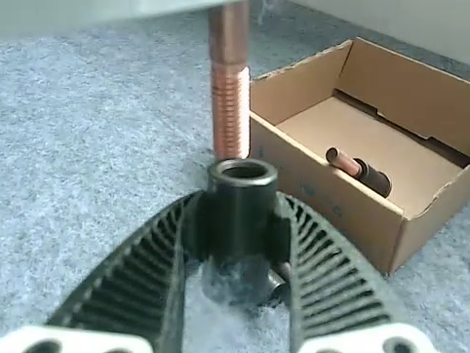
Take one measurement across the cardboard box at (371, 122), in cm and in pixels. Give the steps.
Real size ≈ 16.0 cm
Edge pixels: (298, 62), (467, 200)
Size in pixels = √((467 - 298)² + (200 - 62)²) = 218 px
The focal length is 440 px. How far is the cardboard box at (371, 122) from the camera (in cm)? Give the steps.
Distance = focal length · real size / size in pixels = 440 · 16.0 / 218 = 32.3 cm
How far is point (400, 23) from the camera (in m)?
0.513
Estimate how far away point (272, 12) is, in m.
0.587
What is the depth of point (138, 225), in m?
0.277
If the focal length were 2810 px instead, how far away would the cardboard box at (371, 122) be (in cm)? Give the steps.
Distance = focal length · real size / size in pixels = 2810 · 16.0 / 218 = 206.2 cm
